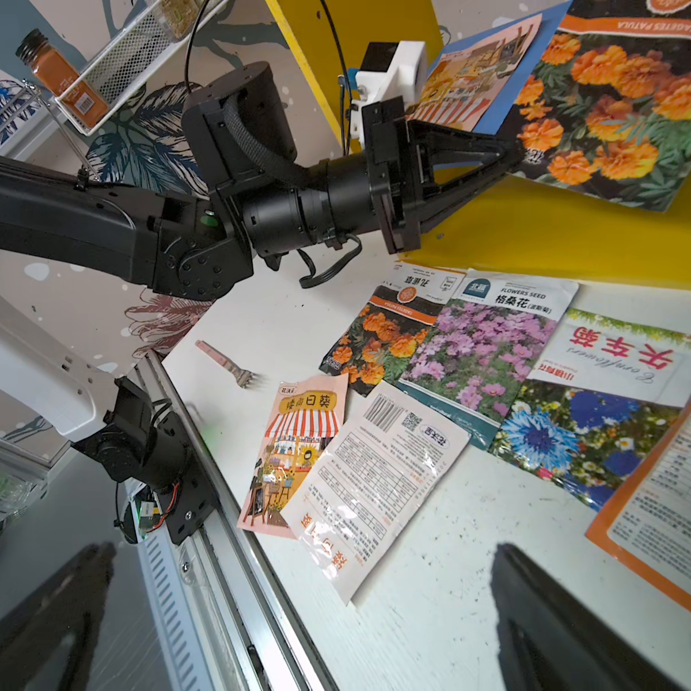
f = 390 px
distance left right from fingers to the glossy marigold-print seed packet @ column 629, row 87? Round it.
My estimate is 22 cm right.
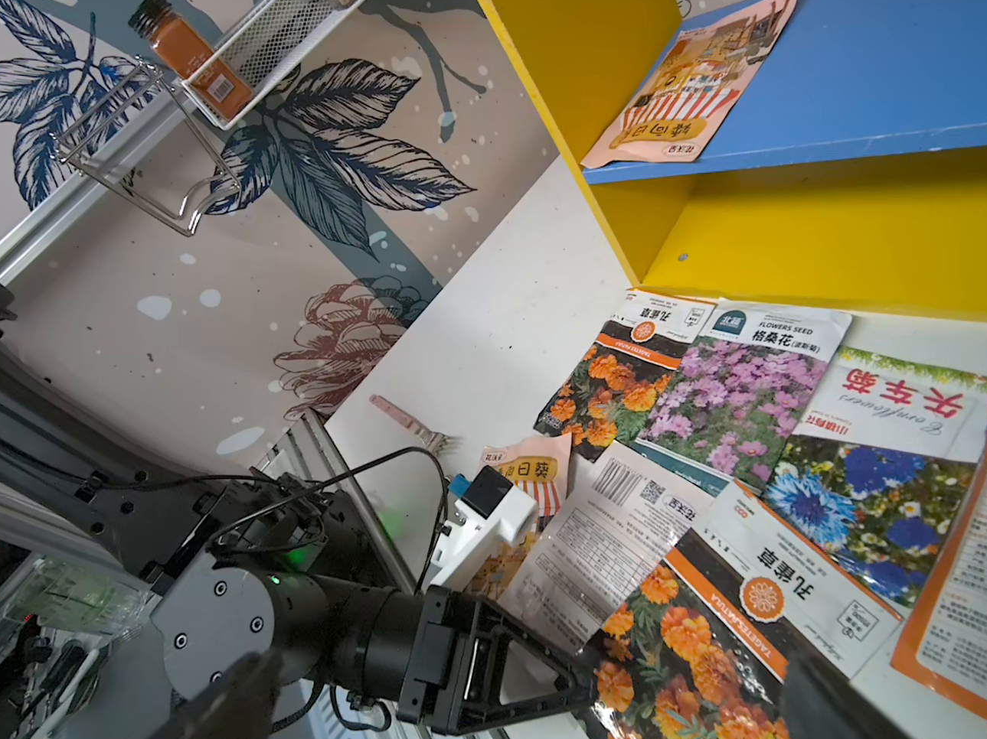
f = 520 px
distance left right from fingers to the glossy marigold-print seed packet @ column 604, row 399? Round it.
My estimate is 7 cm right.
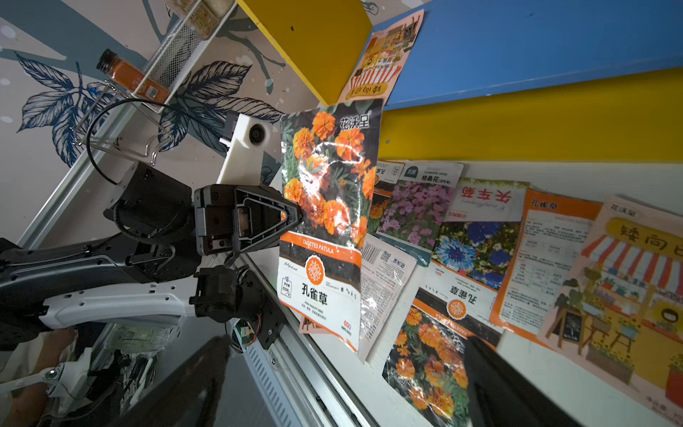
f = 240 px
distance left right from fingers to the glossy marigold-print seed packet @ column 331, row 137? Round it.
My estimate is 1 cm left.
